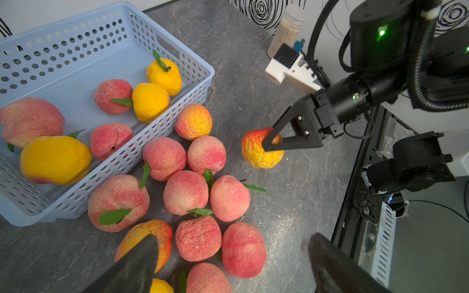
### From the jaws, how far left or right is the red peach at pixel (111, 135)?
0.191 meters to the left

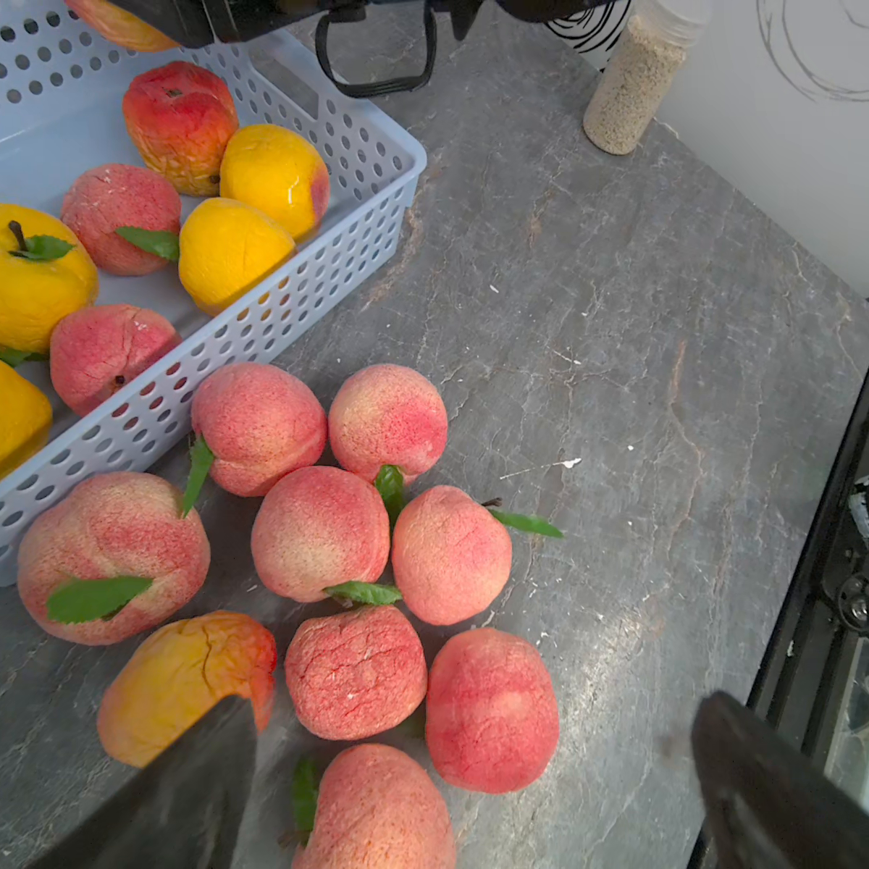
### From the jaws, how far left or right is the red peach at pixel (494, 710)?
0.010 meters to the right

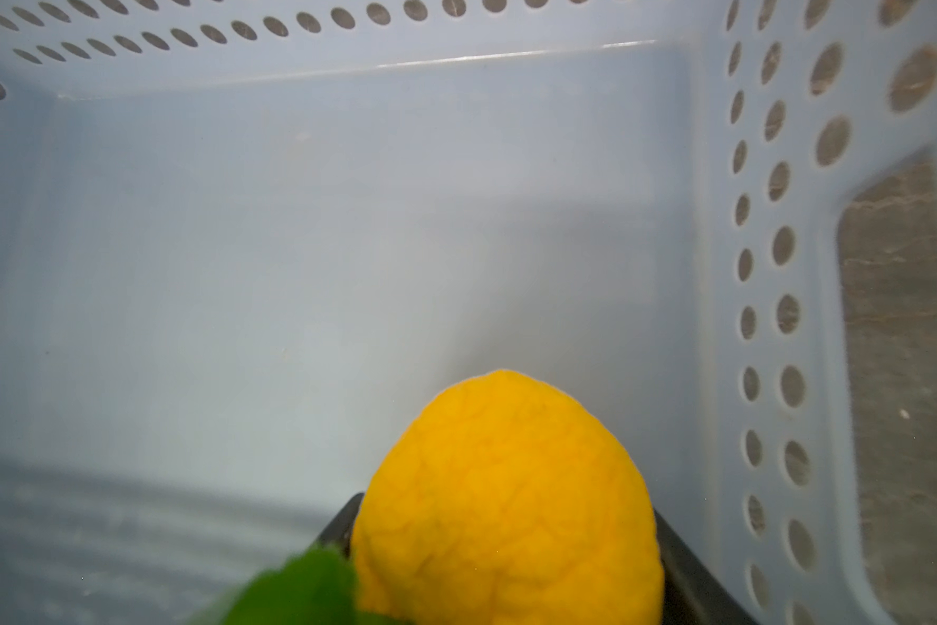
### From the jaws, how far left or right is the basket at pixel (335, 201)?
0.066 meters to the left

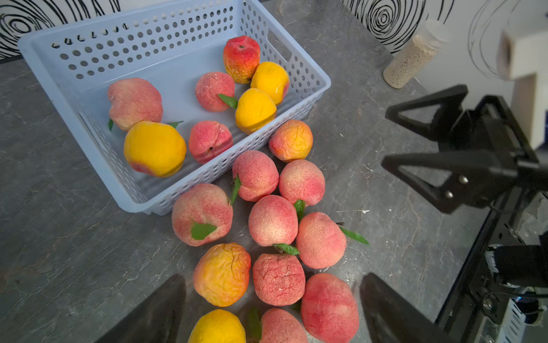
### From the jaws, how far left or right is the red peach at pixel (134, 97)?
0.184 meters to the left

